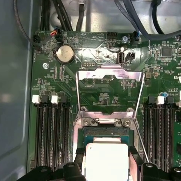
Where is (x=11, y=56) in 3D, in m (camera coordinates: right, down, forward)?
(-0.075, -0.032, 0.144)

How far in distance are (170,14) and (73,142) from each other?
20.8cm

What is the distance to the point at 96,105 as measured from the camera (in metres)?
0.176

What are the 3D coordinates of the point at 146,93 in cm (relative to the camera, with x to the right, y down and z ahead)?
(6.7, 0.4, 17.6)

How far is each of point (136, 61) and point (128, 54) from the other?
0.051 ft

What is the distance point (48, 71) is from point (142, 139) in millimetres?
136

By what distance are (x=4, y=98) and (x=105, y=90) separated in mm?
104

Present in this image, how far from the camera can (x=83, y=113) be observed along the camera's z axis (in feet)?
0.562

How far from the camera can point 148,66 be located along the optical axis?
178 millimetres

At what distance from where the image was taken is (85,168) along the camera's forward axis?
0.147 m

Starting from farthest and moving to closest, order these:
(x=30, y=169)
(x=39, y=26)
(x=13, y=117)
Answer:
(x=39, y=26)
(x=30, y=169)
(x=13, y=117)

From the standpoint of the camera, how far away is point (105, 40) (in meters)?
0.182

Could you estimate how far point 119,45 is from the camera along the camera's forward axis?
182 mm

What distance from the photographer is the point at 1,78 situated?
13.0cm

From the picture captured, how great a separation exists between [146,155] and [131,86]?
8.0 centimetres

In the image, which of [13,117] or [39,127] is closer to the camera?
[13,117]

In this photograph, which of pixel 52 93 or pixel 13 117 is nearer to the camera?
pixel 13 117

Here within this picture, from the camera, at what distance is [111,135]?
0.153m

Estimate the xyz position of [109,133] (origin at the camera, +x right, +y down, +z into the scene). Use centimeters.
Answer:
(2.0, 4.5, 15.5)

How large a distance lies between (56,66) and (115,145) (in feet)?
0.367

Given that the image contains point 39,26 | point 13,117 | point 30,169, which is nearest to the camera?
point 13,117

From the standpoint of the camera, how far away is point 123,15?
199 mm
